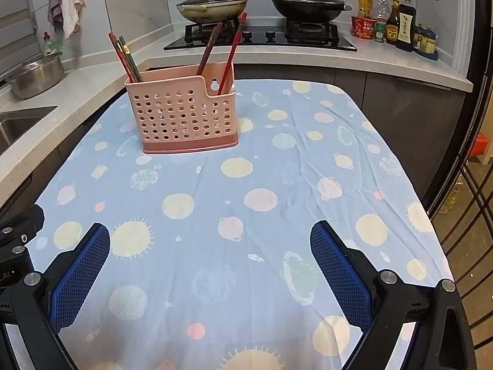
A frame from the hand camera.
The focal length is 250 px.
- Let me know the depth of the pink utensil basket. (in millimeters)
= 420
- What distance separates the pink utensil basket at (180, 115) from the black hob at (296, 33) in millimeters?
= 769
- I need the width of the pink utensil basket. (in millimeters)
= 178
- closer to camera: the blue patterned cloth or the black hob?
= blue patterned cloth
